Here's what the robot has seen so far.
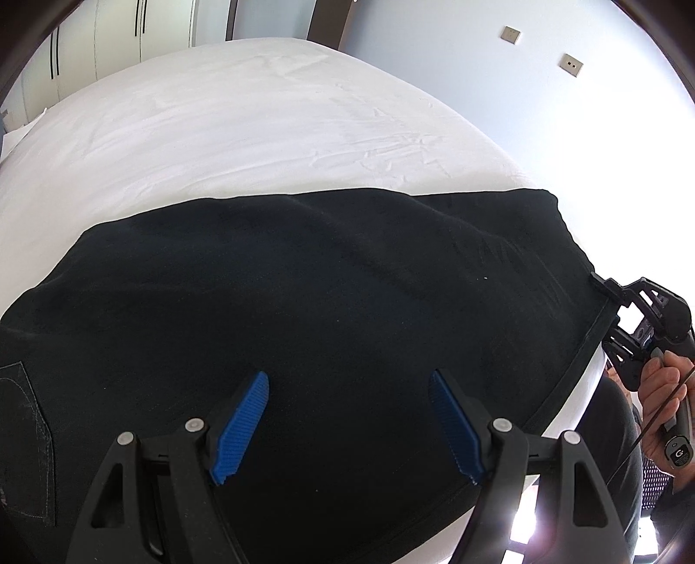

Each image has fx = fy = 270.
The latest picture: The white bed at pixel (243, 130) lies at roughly 0.236 meters from the camera.
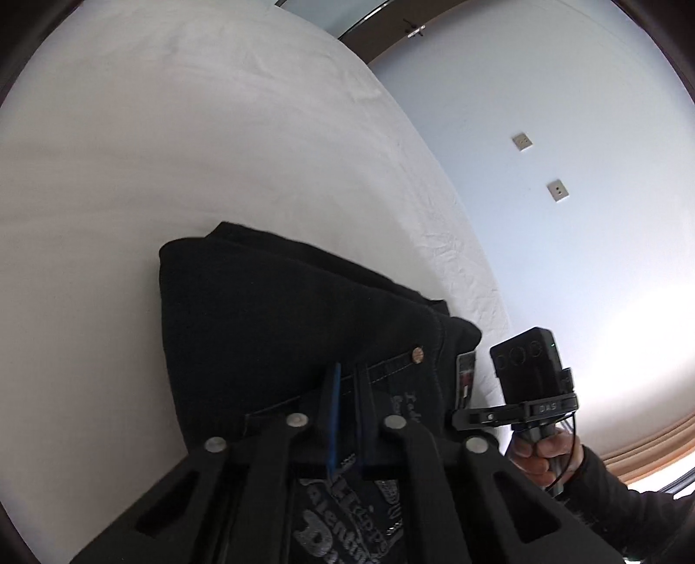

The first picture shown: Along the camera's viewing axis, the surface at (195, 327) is 0.124 meters out.
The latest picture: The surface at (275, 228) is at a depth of 0.167 meters.
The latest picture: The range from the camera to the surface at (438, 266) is 0.326 meters.
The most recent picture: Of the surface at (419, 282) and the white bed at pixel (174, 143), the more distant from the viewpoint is the surface at (419, 282).
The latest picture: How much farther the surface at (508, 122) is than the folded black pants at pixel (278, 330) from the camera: 0.958 meters.
